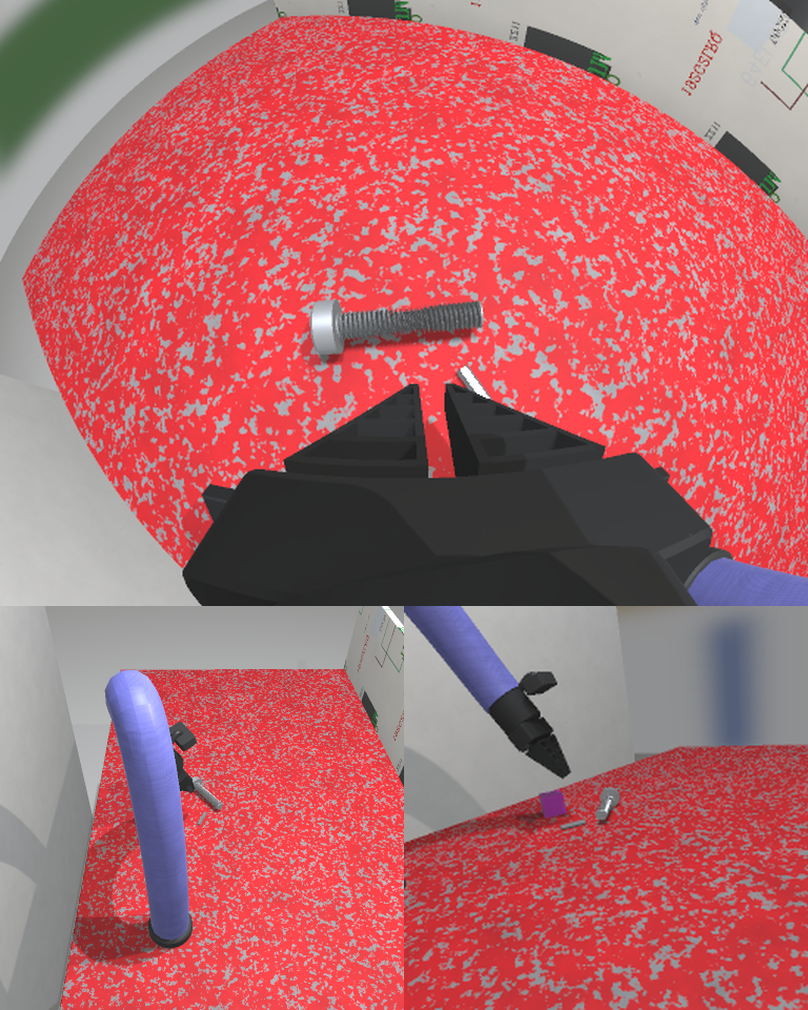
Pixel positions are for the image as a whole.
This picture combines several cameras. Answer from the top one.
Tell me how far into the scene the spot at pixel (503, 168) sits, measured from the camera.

30.1 centimeters

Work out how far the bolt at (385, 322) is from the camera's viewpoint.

21.6 centimeters

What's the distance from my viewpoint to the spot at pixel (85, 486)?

32.0 centimeters

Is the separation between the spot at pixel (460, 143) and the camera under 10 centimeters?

no

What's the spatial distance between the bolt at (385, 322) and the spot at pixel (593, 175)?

28.0 centimeters

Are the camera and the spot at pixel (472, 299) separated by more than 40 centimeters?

no

